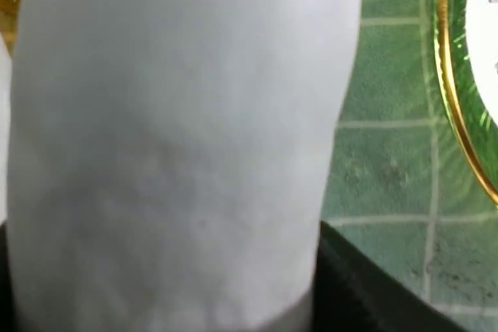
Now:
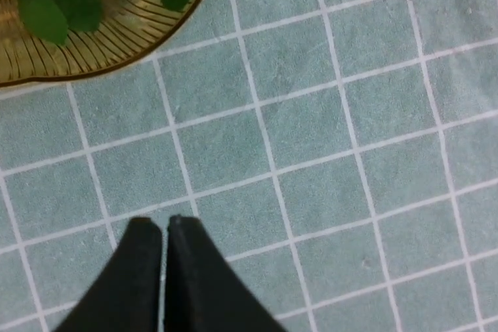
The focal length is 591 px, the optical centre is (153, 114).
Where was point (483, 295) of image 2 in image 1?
out of view
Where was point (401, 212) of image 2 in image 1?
out of view
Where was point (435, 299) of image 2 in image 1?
out of view
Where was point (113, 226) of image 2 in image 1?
out of view
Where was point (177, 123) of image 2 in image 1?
out of view
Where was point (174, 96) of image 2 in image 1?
out of view
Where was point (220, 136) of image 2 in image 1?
out of view
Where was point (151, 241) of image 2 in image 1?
on the gripper
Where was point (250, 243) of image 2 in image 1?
out of view
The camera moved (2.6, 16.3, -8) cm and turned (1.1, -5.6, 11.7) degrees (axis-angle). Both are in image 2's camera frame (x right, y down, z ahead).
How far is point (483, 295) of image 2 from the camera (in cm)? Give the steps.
Match in image 1: out of view, so can't triangulate
Depth by eye ≈ 33.8 cm
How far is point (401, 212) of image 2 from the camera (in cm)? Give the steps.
Match in image 1: out of view, so can't triangulate
Depth by eye ≈ 32.9 cm
